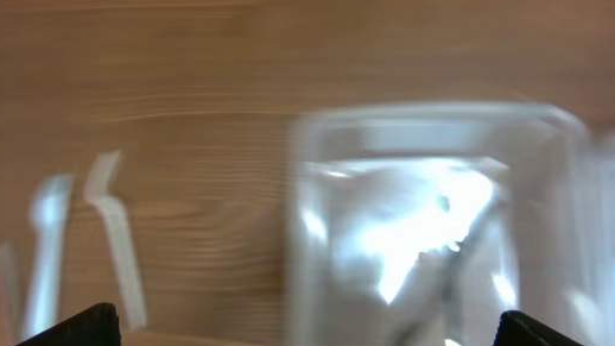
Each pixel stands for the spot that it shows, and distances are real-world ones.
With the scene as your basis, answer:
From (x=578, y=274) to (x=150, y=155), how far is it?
0.40 metres

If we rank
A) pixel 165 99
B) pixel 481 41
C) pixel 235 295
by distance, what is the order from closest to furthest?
pixel 235 295 < pixel 481 41 < pixel 165 99

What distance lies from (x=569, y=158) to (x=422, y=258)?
0.509ft

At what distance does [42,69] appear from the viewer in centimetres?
41.7

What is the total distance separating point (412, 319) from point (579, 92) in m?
0.26

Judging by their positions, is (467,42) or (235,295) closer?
(235,295)

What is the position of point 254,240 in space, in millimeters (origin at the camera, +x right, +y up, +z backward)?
(-49, -63, -354)

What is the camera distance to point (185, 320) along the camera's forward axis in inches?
13.64

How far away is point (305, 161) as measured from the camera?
1.195 feet

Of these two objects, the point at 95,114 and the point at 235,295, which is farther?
the point at 95,114

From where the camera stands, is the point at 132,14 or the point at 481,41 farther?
the point at 132,14

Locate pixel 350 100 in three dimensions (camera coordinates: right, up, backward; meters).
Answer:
(0.041, 0.069, -0.371)

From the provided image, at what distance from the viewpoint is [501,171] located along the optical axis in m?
0.34

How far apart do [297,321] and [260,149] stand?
0.531ft

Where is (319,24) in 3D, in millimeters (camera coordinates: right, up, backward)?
(12, 148, -391)

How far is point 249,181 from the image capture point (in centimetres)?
36.6

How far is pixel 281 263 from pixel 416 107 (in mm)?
190

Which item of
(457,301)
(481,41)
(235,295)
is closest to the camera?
(457,301)

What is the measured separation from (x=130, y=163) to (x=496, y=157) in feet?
1.13

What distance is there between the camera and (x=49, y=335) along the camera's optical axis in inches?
2.86

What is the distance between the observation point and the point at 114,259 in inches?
14.39

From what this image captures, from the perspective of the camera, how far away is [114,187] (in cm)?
38.1

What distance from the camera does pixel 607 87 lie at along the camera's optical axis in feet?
1.14
